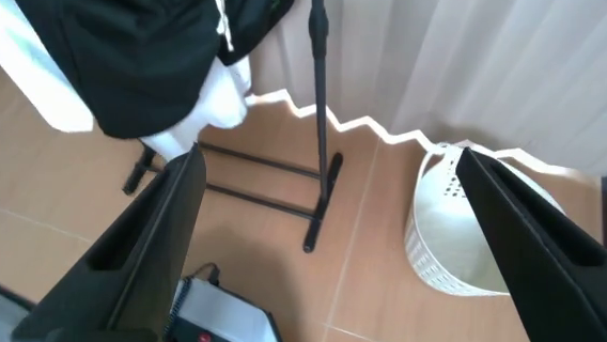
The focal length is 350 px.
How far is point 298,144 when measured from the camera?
4.463ft

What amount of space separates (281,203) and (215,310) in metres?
0.464

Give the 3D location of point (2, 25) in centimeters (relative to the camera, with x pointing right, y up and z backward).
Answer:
(-46.7, 22.7, -52.8)

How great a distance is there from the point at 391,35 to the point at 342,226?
2.111 feet

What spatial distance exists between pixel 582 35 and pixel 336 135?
0.802m

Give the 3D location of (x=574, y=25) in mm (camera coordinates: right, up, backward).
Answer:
(626, 337, -774)

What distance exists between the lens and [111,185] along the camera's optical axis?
1320 mm

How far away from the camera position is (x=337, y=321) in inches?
42.91

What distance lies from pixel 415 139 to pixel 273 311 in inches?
32.75

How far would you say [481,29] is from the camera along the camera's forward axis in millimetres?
871

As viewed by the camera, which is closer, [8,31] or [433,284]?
[8,31]

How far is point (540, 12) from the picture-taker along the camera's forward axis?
0.780m

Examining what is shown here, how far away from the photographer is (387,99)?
1230 millimetres

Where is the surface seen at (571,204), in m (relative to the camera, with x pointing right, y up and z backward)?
(0.923, -0.116, -1.151)

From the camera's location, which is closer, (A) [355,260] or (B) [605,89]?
(B) [605,89]

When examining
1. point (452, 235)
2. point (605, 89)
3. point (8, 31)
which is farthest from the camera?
point (452, 235)

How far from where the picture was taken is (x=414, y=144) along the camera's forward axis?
133.8cm

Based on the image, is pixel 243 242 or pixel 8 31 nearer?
pixel 8 31

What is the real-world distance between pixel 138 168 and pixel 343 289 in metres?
0.888

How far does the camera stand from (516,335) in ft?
3.486

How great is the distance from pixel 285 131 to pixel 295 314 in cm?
68.7

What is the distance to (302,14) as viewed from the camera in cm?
101.3

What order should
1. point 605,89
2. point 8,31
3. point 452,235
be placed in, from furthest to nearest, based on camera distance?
point 452,235, point 605,89, point 8,31
